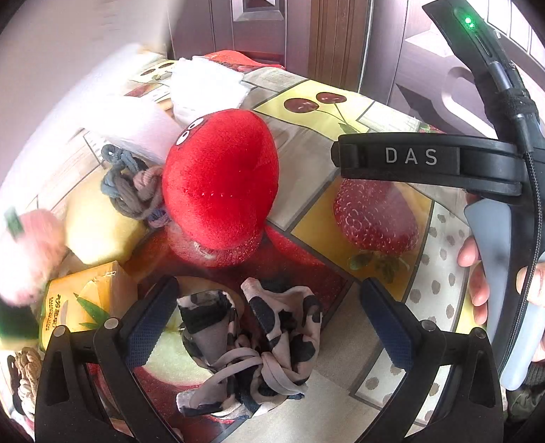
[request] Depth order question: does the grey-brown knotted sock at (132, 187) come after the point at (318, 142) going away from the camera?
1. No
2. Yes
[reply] 1
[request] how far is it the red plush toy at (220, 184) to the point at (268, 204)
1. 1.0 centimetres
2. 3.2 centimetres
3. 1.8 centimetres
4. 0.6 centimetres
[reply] 2
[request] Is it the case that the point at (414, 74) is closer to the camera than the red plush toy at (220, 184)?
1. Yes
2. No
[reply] 2
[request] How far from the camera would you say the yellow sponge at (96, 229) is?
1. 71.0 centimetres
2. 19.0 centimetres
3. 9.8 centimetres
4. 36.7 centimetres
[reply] 3
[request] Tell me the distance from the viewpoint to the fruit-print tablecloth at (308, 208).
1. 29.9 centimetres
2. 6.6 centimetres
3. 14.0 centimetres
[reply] 3
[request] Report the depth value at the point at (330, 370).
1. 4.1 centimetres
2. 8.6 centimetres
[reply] 2
